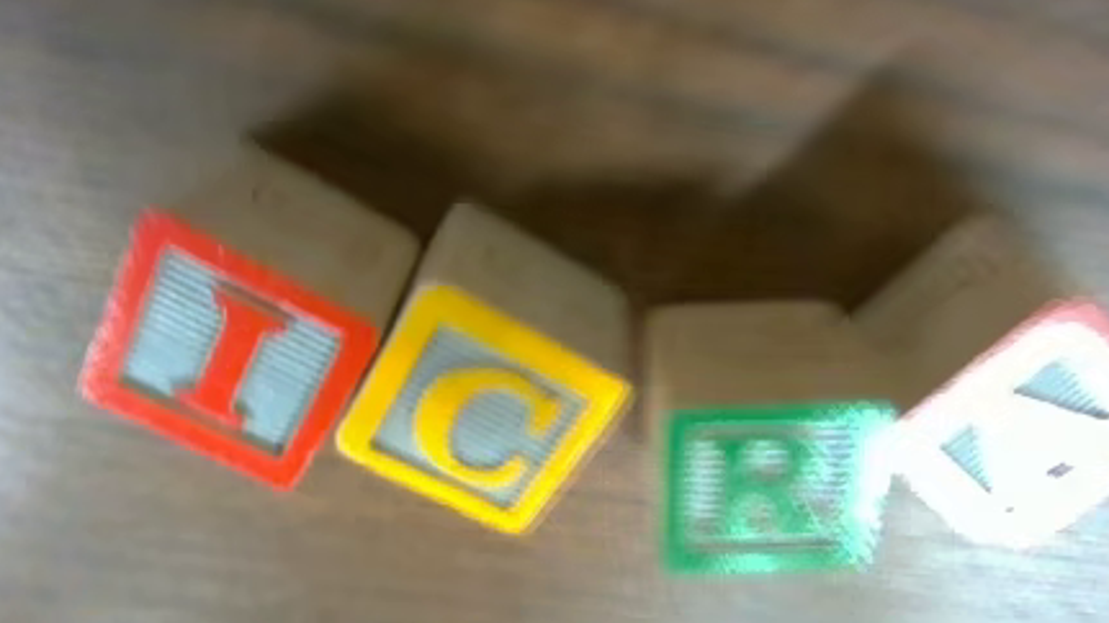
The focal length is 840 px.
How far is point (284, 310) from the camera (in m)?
0.101
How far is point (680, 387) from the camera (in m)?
0.112
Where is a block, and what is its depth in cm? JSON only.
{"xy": [495, 392], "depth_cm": 10.7}
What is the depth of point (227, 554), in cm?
16.1
